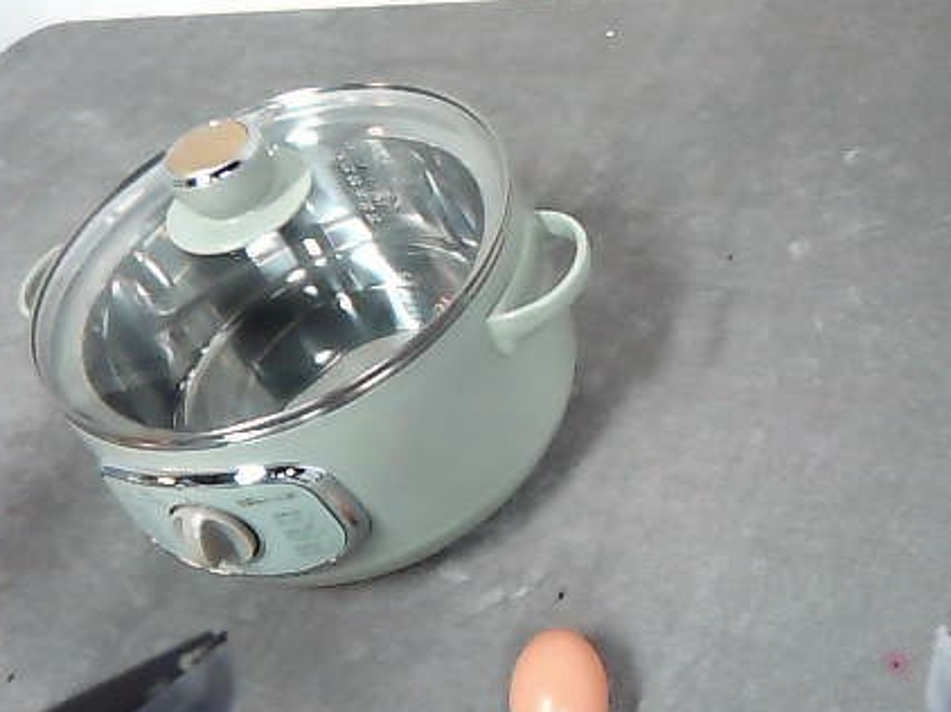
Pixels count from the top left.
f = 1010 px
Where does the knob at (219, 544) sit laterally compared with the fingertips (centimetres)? 16.8 centimetres left
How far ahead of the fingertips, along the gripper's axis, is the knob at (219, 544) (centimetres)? Around 28.7 centimetres
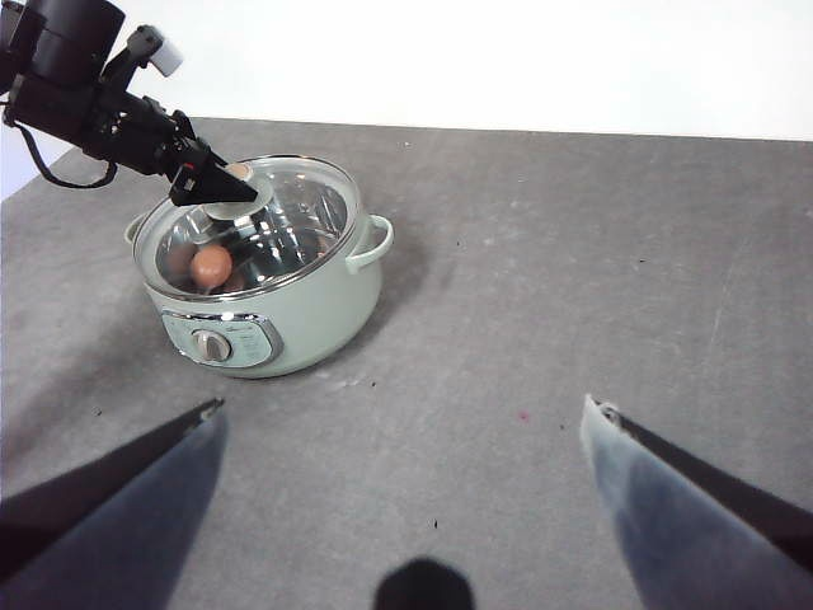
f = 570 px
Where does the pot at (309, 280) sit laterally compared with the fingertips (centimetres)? 9.9 centimetres left
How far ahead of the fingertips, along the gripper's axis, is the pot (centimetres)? Around 39.0 centimetres
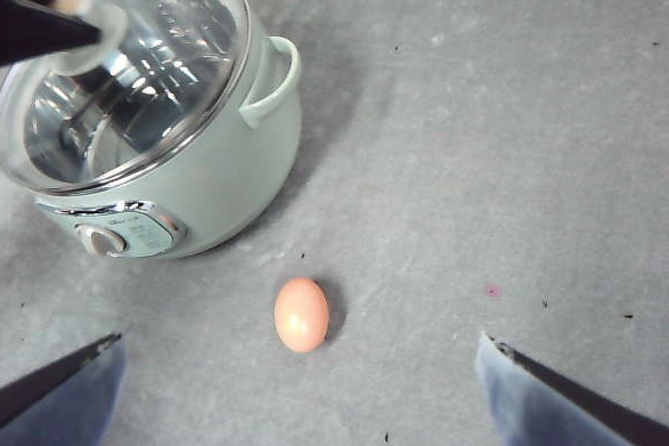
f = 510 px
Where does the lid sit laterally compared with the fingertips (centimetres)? 20.9 centimetres left
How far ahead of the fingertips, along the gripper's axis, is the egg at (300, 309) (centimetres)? Around 22.7 centimetres
